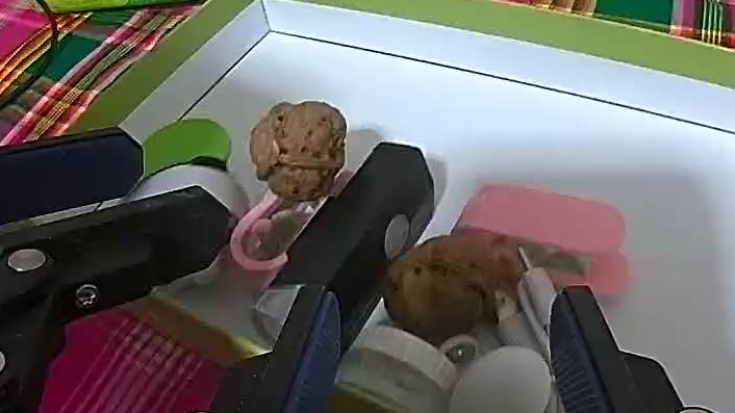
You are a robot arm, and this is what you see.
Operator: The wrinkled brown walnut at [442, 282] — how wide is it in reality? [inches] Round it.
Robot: Best guess: 1 in.
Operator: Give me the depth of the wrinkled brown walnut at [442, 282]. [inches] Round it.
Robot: About 6 in.
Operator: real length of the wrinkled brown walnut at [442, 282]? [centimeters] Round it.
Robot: It's about 4 cm long.
